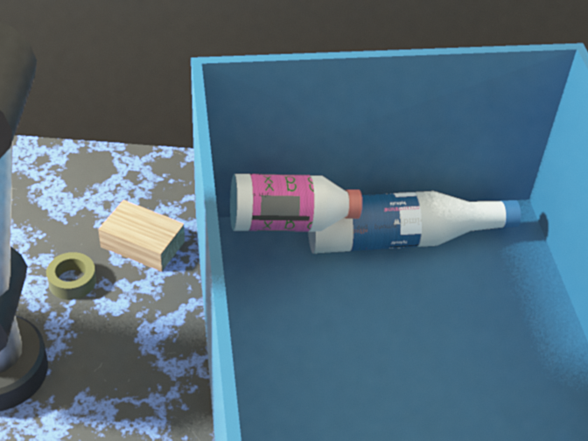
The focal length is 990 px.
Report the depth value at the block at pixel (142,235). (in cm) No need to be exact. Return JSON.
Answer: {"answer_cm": 105}
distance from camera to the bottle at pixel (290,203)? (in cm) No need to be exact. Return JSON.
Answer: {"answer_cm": 98}
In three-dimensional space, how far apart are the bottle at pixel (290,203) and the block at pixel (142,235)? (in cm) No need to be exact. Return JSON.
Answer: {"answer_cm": 18}
